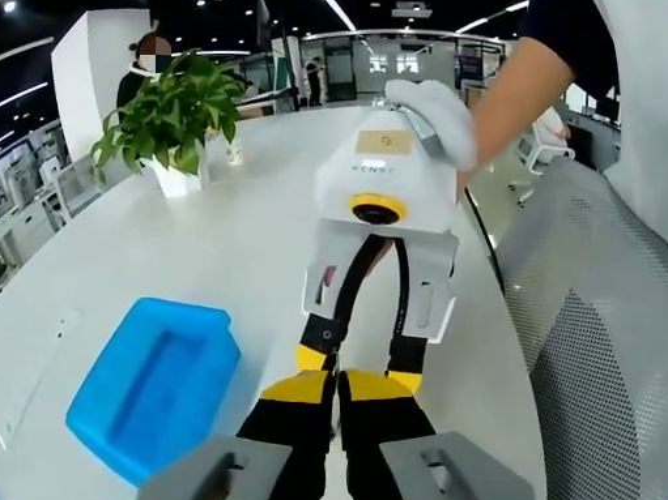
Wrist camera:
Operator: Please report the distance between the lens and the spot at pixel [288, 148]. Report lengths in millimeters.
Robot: 818
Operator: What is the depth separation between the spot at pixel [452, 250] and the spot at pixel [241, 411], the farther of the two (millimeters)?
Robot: 35
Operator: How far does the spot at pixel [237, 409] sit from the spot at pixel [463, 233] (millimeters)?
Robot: 352
